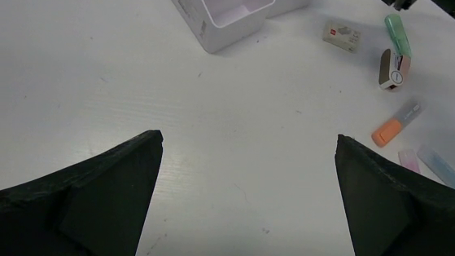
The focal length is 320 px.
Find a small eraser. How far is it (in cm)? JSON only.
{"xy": [338, 34], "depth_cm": 48.3}
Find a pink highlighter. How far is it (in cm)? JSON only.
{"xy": [409, 159], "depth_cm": 46.4}
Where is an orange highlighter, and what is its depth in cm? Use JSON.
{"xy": [414, 106], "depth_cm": 48.7}
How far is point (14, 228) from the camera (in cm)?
6.2
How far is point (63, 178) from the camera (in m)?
0.09
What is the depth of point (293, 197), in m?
0.40
